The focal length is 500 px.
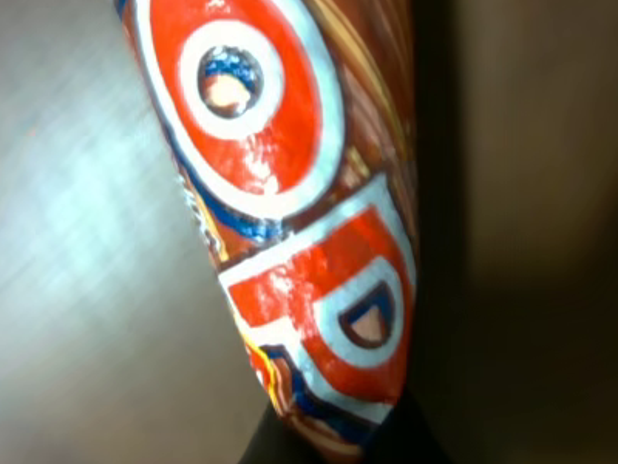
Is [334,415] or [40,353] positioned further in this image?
[40,353]

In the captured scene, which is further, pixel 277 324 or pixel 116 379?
pixel 116 379

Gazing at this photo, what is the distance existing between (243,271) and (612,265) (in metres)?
0.065

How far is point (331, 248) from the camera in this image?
0.214 ft

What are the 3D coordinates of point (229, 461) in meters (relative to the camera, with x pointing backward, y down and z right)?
(-0.112, 0.050, -0.017)

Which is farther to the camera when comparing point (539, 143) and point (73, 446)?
point (73, 446)

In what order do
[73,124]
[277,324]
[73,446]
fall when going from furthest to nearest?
[73,446] → [73,124] → [277,324]

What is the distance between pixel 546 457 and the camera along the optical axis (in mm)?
100

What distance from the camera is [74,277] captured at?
0.102 meters

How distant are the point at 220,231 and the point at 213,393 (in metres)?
0.051

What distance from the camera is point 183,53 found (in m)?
0.061

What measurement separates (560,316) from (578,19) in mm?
51

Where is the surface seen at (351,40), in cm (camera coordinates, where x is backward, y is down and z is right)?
(-6.0, -2.3, 0.5)

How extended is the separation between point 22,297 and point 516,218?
9.8 centimetres

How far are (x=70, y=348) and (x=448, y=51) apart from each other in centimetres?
9.4

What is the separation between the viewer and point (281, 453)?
0.064 meters

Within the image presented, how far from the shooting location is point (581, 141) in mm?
80

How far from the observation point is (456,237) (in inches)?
3.47

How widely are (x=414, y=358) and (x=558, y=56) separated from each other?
0.059 meters

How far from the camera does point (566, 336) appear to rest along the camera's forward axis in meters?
0.092

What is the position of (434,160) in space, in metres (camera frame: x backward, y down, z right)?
(-0.084, -0.012, 0.021)

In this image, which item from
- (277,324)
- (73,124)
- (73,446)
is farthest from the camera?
(73,446)

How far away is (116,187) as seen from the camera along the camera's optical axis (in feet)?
0.308
